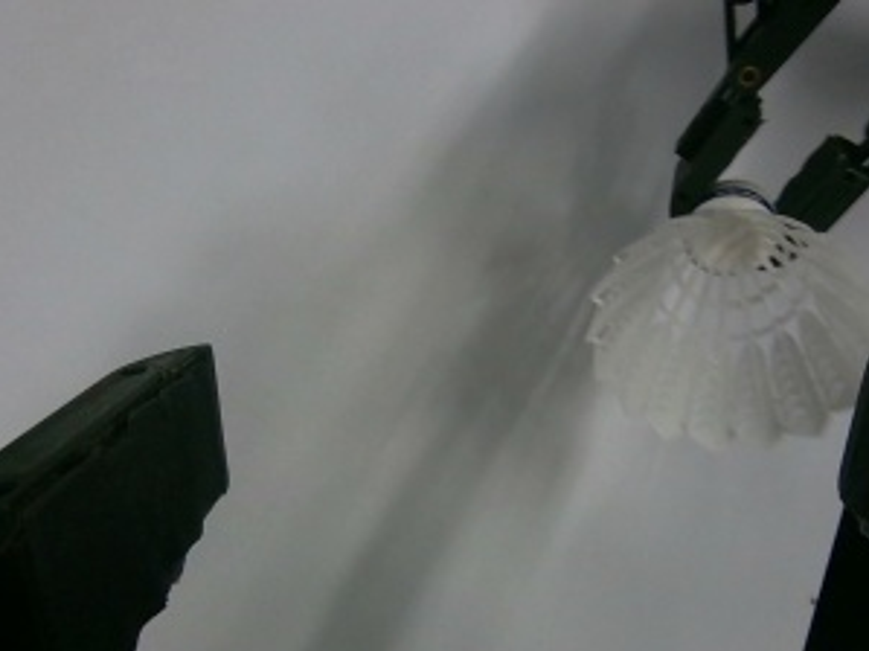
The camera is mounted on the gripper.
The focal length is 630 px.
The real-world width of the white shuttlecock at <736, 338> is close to 65 millimetres.
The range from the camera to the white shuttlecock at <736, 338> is 167 millimetres.
